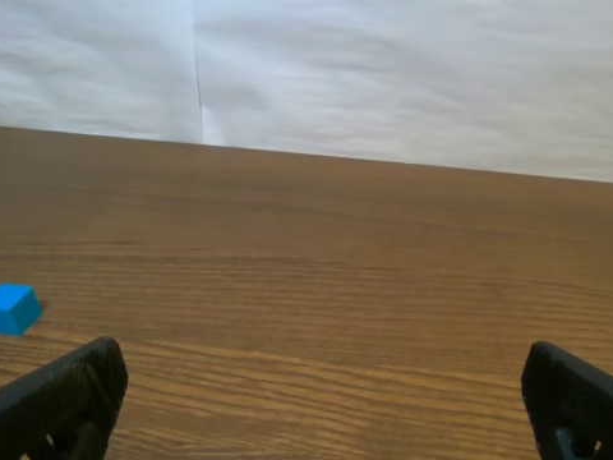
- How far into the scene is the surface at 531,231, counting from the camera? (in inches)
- It's 18.8 inches away.
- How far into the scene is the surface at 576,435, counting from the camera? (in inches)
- It's 3.1 inches away.
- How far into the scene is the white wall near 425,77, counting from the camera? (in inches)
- It's 21.8 inches away.
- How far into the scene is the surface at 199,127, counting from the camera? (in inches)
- It's 25.1 inches away.
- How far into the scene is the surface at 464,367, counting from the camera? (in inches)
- It's 12.2 inches away.
